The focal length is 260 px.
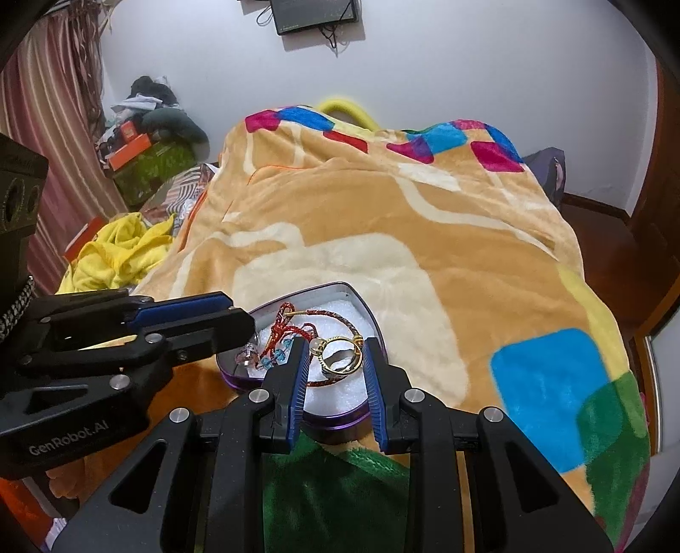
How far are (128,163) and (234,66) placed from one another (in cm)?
81.7

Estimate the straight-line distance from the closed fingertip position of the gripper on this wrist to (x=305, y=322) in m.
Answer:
0.043

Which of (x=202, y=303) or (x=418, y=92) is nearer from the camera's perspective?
(x=202, y=303)

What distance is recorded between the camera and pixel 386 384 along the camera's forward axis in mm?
85

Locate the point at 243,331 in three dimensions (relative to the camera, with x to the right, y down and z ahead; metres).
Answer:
(-0.039, 0.022, 0.111)

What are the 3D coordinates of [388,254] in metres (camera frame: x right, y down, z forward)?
(0.049, -0.023, 0.219)

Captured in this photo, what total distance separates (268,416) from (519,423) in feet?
0.444

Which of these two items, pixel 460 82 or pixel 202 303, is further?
pixel 460 82

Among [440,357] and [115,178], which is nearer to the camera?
[440,357]

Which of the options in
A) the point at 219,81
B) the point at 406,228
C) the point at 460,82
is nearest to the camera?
the point at 406,228

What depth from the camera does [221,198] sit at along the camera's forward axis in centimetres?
48.2

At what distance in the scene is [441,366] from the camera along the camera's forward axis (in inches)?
5.77

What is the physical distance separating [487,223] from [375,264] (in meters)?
0.131

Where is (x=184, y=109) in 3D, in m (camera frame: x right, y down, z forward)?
(-0.947, -1.114, 1.233)

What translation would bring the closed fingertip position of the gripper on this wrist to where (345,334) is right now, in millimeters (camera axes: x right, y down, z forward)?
(8, -5, 28)

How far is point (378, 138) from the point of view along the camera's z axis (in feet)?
2.033

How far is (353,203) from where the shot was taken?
25.5 cm

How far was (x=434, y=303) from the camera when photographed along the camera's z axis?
179 millimetres

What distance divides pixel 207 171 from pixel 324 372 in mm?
1014

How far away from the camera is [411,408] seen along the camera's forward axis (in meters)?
0.071

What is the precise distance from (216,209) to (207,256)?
0.877 feet

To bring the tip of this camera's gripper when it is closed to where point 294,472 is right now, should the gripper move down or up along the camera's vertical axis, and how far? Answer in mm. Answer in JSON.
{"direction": "down", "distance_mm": 66}

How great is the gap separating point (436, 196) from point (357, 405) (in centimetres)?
23.3

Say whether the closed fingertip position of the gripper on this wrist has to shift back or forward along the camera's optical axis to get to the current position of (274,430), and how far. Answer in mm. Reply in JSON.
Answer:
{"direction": "back", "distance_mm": 62}

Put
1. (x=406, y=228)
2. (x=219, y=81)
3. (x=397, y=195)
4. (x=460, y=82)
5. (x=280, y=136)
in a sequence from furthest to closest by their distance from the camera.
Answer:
(x=219, y=81)
(x=460, y=82)
(x=280, y=136)
(x=397, y=195)
(x=406, y=228)

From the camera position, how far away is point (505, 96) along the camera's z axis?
821mm

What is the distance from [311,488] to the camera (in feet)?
0.346
